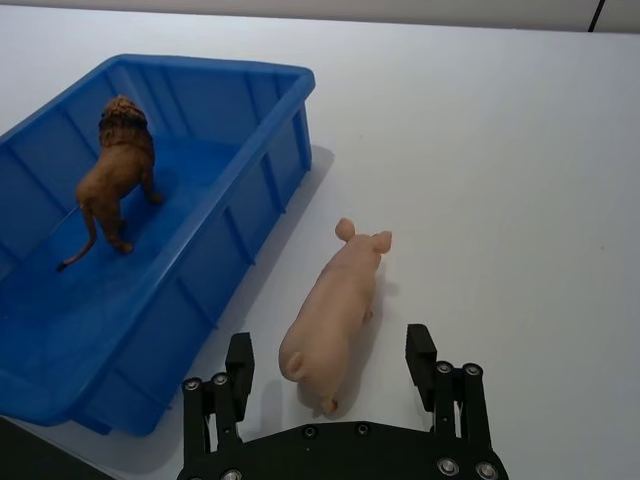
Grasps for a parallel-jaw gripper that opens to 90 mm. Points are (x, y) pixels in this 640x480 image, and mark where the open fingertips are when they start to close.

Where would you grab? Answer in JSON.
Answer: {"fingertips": [[82, 233], [169, 143]]}

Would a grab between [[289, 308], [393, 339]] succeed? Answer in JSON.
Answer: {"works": true}

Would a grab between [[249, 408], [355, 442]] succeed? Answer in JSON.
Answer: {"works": false, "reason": "slips"}

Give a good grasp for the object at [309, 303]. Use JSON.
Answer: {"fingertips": [[298, 303], [389, 330]]}

